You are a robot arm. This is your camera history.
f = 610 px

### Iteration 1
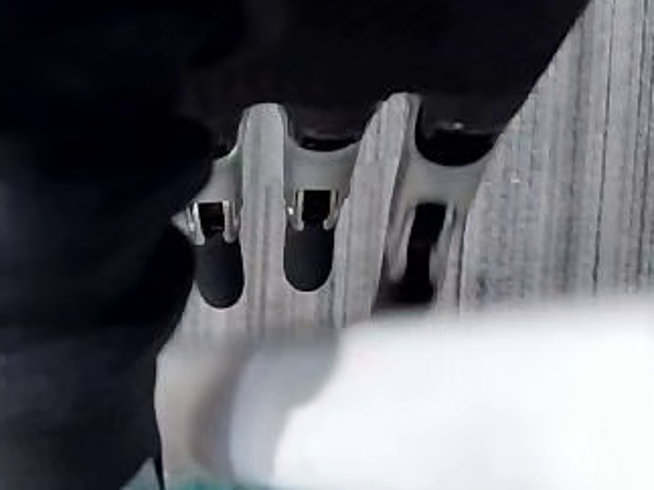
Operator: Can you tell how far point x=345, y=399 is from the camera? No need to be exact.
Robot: approximately 0.10 m
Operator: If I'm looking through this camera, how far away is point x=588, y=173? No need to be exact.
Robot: approximately 0.58 m
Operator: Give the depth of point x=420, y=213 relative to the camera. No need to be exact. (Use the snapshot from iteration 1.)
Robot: approximately 0.14 m
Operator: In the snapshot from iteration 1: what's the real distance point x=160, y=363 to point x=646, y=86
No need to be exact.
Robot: approximately 0.55 m

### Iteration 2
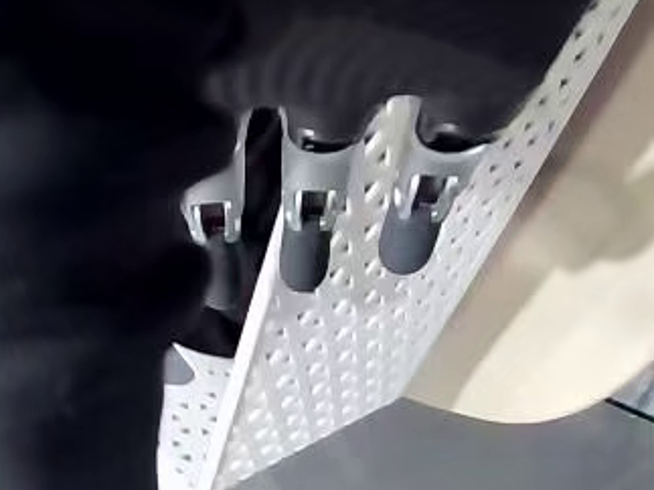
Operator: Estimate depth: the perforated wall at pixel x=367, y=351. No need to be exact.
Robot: approximately 0.23 m
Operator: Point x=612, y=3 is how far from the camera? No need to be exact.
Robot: approximately 0.21 m
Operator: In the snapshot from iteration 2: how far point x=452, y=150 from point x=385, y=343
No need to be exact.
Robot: approximately 0.11 m
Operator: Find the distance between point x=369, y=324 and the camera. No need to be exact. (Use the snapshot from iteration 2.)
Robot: approximately 0.22 m

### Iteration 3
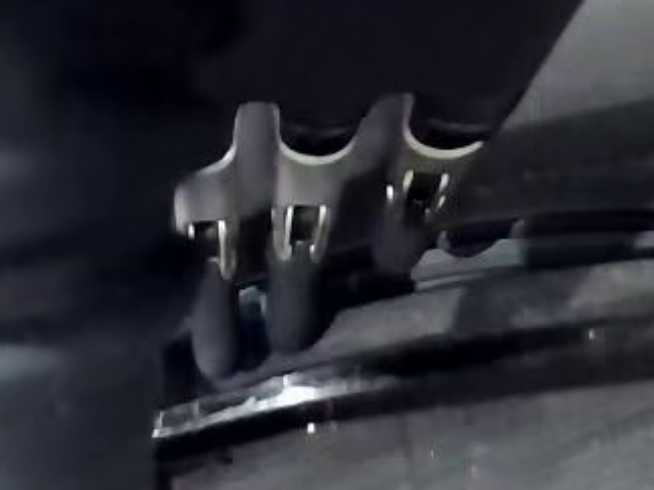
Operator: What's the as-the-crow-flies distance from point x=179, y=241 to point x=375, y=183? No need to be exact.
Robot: approximately 0.06 m
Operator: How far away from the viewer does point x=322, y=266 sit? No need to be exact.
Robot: approximately 0.13 m
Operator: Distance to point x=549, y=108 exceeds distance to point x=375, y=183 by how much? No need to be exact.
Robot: approximately 0.02 m
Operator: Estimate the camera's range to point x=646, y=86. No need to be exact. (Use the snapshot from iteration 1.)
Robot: approximately 0.57 m
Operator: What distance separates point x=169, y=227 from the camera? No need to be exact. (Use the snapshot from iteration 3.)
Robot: approximately 0.06 m
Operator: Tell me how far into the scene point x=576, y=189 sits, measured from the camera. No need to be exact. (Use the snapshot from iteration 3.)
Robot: approximately 0.16 m
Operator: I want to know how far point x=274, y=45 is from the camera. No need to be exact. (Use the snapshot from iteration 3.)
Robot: approximately 0.06 m
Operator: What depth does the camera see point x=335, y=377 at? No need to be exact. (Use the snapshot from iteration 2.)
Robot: approximately 0.22 m
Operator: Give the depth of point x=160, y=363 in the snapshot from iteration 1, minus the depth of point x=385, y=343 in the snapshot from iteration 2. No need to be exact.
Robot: -0.12 m
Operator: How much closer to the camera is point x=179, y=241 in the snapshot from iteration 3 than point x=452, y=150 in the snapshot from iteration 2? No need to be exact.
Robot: 0.08 m
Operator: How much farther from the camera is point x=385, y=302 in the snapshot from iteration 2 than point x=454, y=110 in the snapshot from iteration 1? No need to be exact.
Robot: 0.11 m
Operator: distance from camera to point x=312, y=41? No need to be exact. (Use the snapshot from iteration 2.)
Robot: approximately 0.07 m
